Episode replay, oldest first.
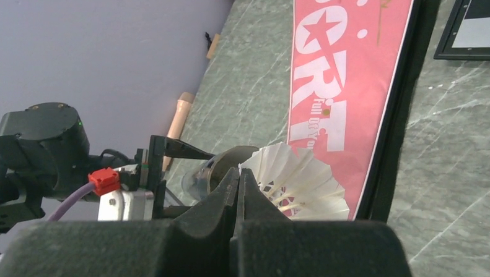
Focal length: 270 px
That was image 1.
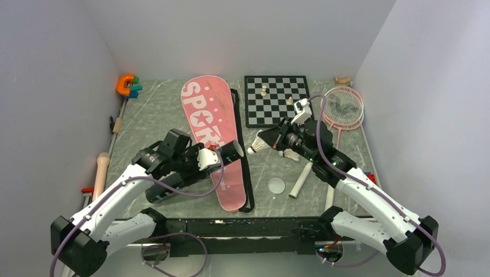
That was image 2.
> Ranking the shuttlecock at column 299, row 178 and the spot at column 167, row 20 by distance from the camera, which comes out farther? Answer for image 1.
The spot at column 167, row 20
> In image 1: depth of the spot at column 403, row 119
13.8 inches
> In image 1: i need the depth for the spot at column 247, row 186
4.3 inches
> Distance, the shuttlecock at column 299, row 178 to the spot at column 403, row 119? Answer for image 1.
10.0 inches
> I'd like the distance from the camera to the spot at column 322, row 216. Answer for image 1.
6.8 inches
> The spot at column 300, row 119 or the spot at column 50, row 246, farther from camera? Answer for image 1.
The spot at column 300, row 119
